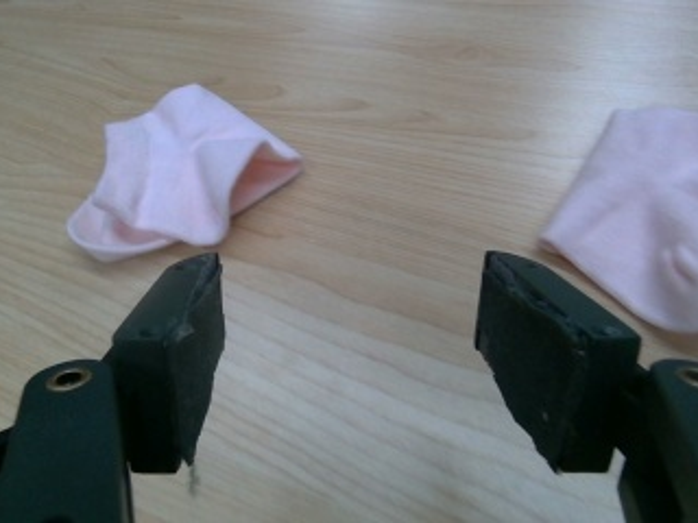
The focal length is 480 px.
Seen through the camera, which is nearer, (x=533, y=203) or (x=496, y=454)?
(x=496, y=454)

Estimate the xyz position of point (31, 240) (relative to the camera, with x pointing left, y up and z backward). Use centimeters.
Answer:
(15.2, 1.0, -21.5)

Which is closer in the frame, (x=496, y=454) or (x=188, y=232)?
(x=496, y=454)

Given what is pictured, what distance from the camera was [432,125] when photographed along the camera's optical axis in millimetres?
237

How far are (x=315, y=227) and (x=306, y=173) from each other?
0.035 m

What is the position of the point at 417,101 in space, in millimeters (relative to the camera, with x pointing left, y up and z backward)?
(-35, 83, -249)

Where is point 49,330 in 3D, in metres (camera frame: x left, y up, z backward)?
(0.123, -0.028, -0.185)

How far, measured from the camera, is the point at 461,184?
213 millimetres

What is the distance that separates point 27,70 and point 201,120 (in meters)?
0.182

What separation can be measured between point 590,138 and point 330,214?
124 mm

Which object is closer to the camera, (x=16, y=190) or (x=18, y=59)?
(x=16, y=190)

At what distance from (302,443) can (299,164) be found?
5.06 inches

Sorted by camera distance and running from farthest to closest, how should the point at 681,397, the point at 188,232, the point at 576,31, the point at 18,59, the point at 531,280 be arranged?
the point at 18,59
the point at 576,31
the point at 188,232
the point at 531,280
the point at 681,397

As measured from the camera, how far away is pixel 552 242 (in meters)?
0.182

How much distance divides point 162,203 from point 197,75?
120mm

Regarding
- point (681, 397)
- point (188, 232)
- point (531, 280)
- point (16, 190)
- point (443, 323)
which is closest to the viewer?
point (681, 397)

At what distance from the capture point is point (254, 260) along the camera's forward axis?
198 mm

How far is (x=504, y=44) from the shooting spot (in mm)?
273

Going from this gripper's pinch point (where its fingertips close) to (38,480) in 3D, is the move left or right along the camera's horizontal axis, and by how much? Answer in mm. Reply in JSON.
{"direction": "left", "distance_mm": 33}

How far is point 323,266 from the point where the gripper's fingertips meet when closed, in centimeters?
8.1

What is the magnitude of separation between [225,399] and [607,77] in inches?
9.40

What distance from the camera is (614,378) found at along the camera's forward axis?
72 millimetres

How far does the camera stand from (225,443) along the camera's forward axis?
154 mm

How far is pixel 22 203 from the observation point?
9.04 inches

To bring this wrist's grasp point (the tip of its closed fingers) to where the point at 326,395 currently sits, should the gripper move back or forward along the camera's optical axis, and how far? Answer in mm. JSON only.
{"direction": "forward", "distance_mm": 49}

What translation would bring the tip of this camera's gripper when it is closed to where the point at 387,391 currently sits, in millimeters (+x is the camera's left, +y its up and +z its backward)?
(-12, -37, -49)

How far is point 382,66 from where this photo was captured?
270 mm
